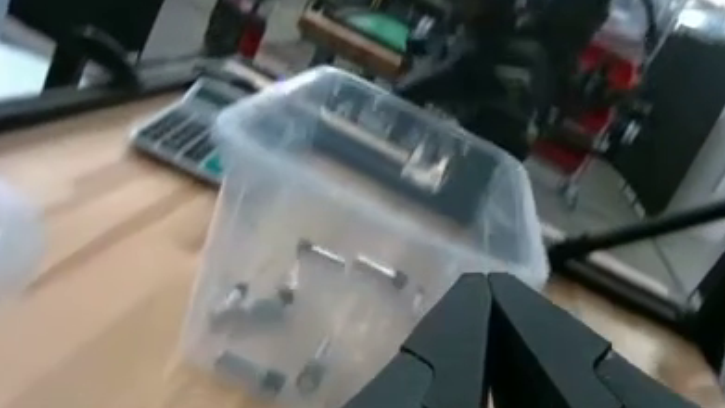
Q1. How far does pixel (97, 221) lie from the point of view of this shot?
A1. 18.0 in

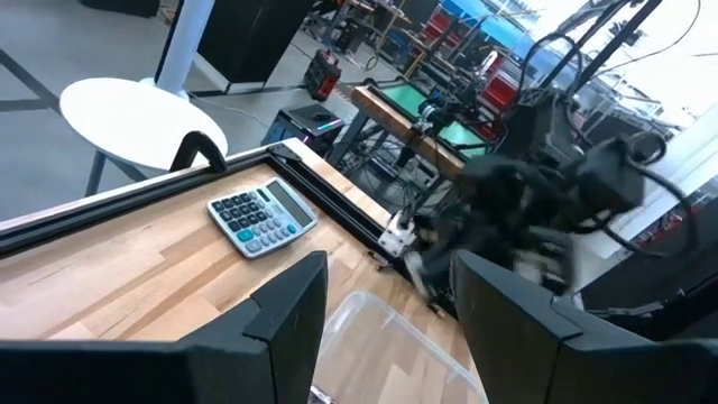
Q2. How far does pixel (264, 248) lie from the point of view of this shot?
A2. 21.4 in

